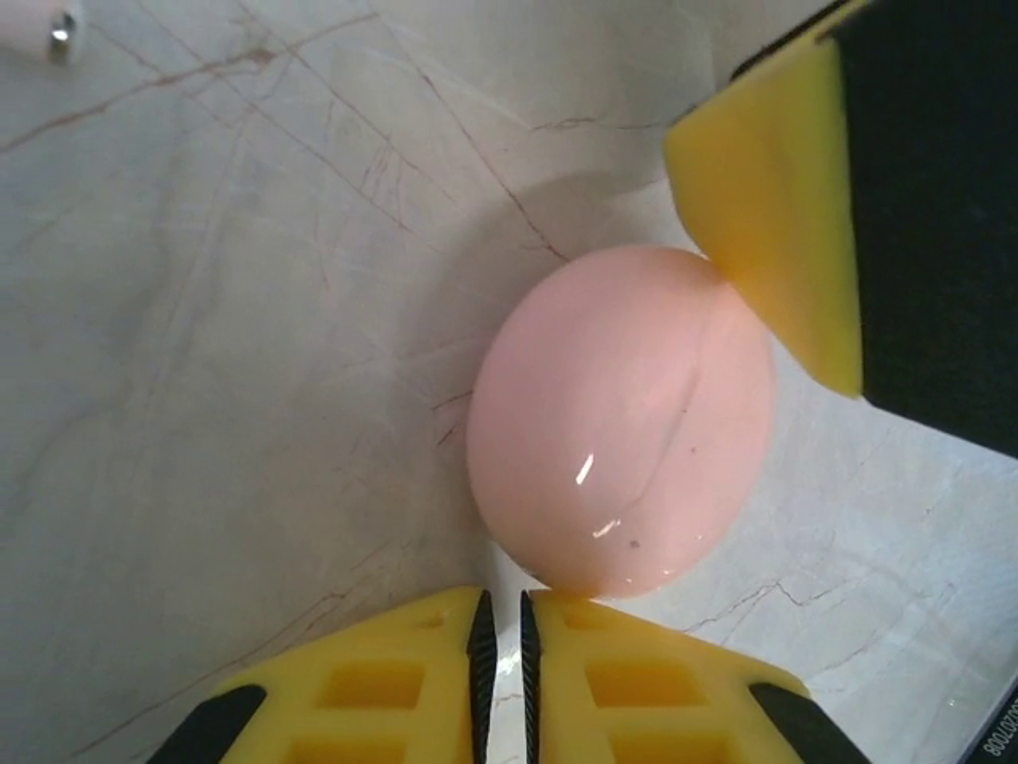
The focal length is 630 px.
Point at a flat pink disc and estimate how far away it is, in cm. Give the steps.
Position in the image: (621, 420)
Edges: (582, 593), (657, 247)
Size in pixels = √((657 − 582)² + (593 − 247)²) = 354 px
True size ≈ 4.5 cm
Distance = focal length × true size ÷ size in pixels = 630 × 4.5 ÷ 354 = 8.0 cm
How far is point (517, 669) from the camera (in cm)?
10.0
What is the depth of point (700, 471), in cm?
8.1
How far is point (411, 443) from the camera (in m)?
0.08
